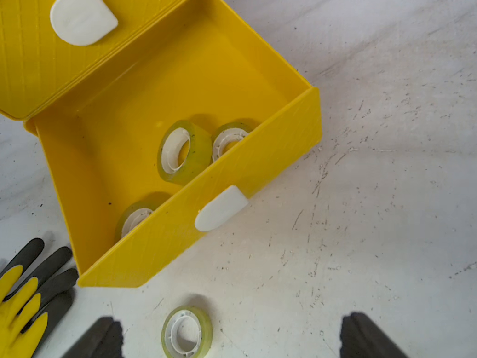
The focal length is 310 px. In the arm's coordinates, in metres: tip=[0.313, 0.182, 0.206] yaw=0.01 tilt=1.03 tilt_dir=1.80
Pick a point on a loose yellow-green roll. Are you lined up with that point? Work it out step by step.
Loose yellow-green roll: pixel (186, 334)
Going straight down, the gripper lands at: (311, 343)
Gap right in the picture ≈ -0.111 m
Gap up in the picture ≈ 0.006 m
Picture right, in the arm's axes = (cos(yaw), sin(yaw)) = (cos(0.01), sin(0.01)) = (1.000, 0.010)
Picture up, in the arm's axes = (-sin(yaw), cos(yaw)) = (-0.010, 1.000)
Move = gap right × picture right + gap up × picture up = -0.111 × (1.000, 0.010) + 0.006 × (-0.010, 1.000) = (-0.111, 0.005) m
New position = tip + move = (0.313, 0.182) + (-0.111, 0.005) = (0.202, 0.187) m
Length of the move = √((-0.111)² + 0.005²) = 0.111 m
Lined up (within 0.02 m)? 0.111 ≥ 0.02, so no
